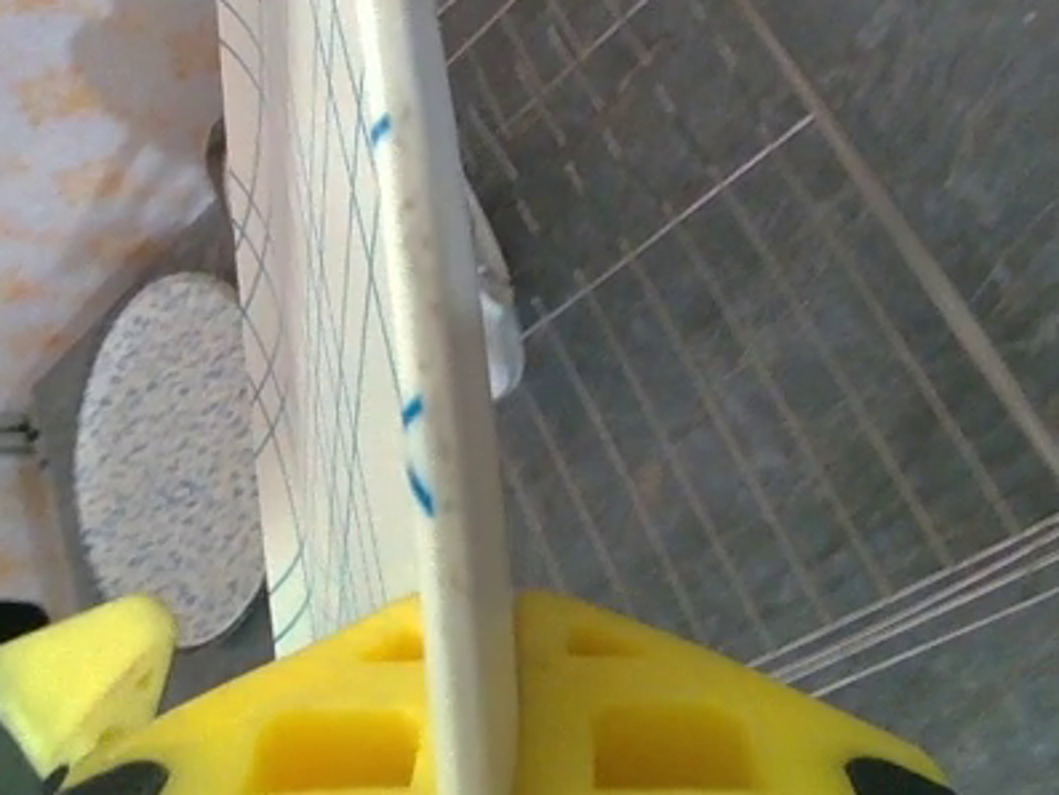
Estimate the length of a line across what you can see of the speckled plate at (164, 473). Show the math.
Actual size ≈ 23.7 cm
Edges: (148, 288), (177, 618)
Size in pixels = √((177 − 148)² + (618 − 288)²) = 331 px
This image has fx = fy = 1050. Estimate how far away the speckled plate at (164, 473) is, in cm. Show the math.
Distance = focal length × actual size ÷ size in pixels = 1050 × 23.7 ÷ 331 = 75.2 cm
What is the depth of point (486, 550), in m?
0.062
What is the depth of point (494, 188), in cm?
61.4
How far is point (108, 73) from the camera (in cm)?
63.6
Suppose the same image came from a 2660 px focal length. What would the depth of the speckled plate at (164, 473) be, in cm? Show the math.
Distance = focal length × actual size ÷ size in pixels = 2660 × 23.7 ÷ 331 = 190.5 cm
